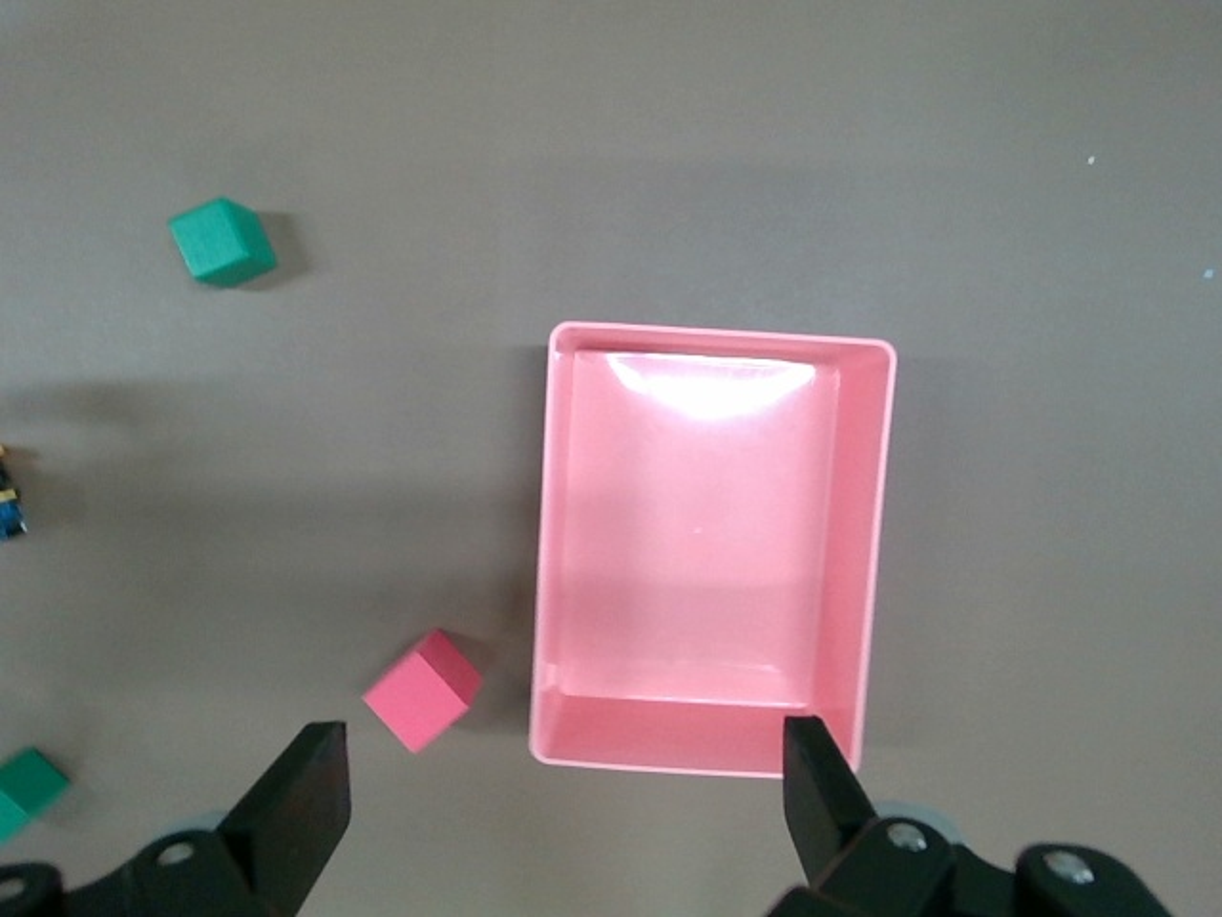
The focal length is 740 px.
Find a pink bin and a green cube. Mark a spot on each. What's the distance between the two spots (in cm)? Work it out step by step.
Pink bin: pixel (715, 459), depth ≈ 61.1 cm
Green cube: pixel (222, 239), depth ≈ 55.6 cm
Difference across the image ≈ 41.5 cm
Depth difference = 61.1 − 55.6 = 5.5 cm
Total distance = √(difference across the image² + depth difference²) = √(41.5² + 5.5²) = 41.9 cm
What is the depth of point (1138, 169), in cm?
58.2
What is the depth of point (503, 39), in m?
0.582
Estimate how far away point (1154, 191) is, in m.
0.584
